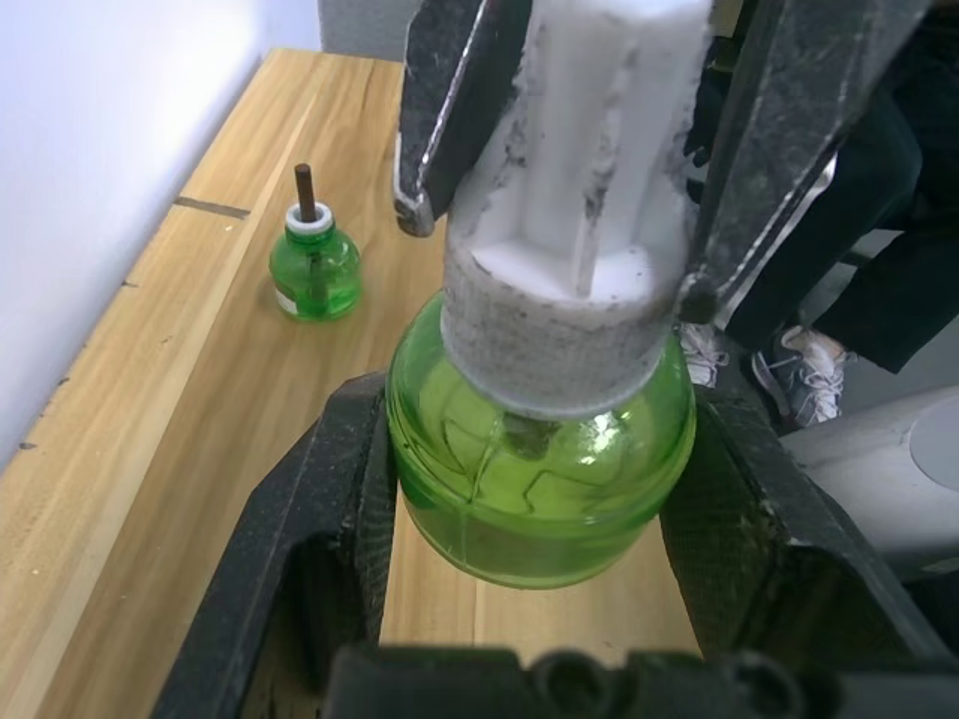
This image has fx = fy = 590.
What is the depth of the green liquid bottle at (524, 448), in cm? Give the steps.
Actual span ≈ 3.8 cm
Edge pixels: (389, 423), (678, 477)
Span in pixels = √((678 - 389)² + (477 - 423)²) = 294 px
Distance = focal length × actual span / span in pixels = 590 × 3.8 / 294 = 7.6 cm
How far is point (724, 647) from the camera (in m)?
0.069
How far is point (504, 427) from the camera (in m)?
0.069
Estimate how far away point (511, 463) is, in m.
0.070
